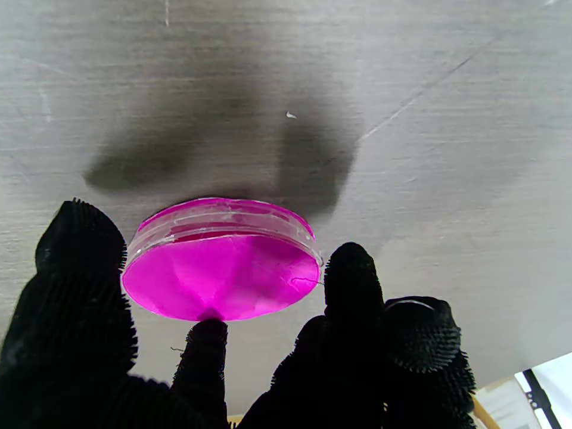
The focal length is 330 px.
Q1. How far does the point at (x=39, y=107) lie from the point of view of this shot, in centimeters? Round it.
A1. 9

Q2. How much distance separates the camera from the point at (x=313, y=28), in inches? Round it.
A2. 3

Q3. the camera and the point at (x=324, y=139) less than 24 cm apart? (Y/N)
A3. Y.

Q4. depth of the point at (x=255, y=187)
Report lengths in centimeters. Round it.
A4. 13

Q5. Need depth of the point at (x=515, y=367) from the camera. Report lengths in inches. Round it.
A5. 21

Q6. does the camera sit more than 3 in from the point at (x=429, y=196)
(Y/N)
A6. Y.

